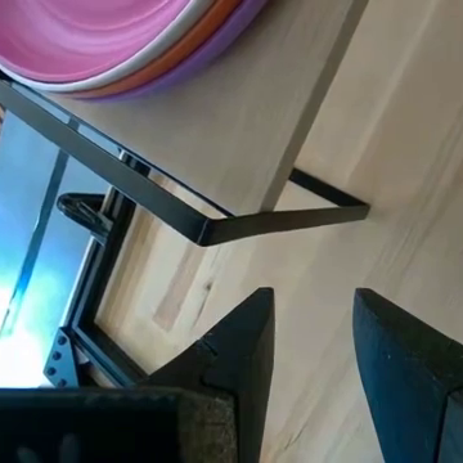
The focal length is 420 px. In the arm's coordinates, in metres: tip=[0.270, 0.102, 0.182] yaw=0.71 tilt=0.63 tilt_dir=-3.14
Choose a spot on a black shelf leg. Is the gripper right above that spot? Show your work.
Black shelf leg: pixel (252, 225)
Where the gripper would land: (439, 274)
Error right in the picture ≈ -0.047 m
Error up in the picture ≈ 0.026 m
Picture right, in the arm's axes = (cos(yaw), sin(yaw)) = (cos(0.71), sin(0.71)) = (0.758, 0.652)
Picture up, in the arm's axes = (-sin(yaw), cos(yaw)) = (-0.652, 0.758)
Move = error right × picture right + error up × picture up = -0.047 × (0.758, 0.652) + 0.026 × (-0.652, 0.758) = (-0.053, -0.011) m
Goal = tip + move = (0.270, 0.102) + (-0.053, -0.011) = (0.217, 0.091) m
Length of the move = √((-0.053)² + (-0.011)²) = 0.054 m
Lined up (within 0.02 m)? 0.054 ≥ 0.02, so no
